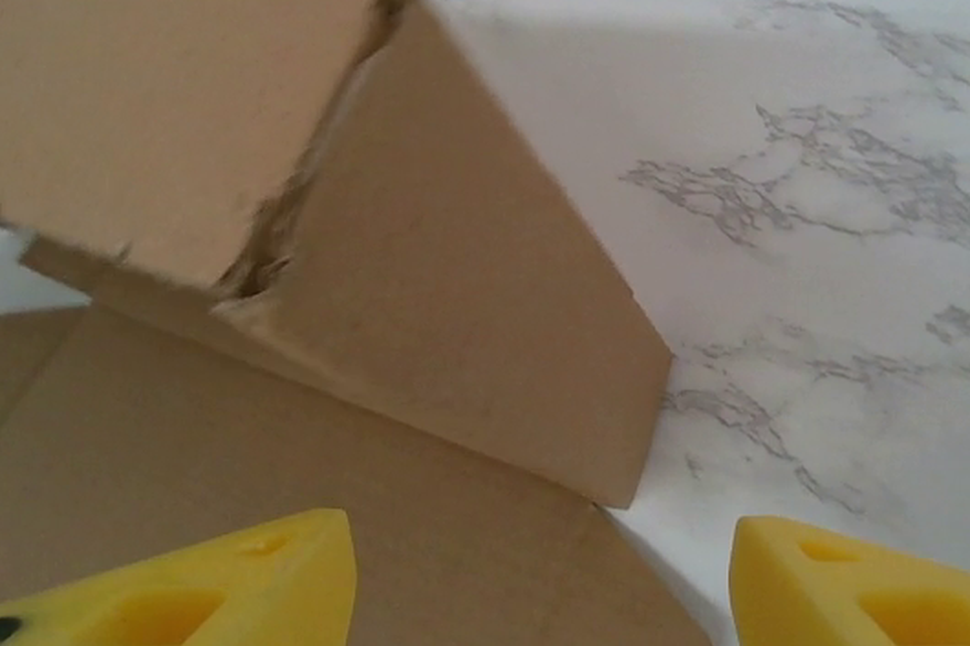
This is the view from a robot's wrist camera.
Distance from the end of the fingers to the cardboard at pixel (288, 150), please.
approx 0.060 meters

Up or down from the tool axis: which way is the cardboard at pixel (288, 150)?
up

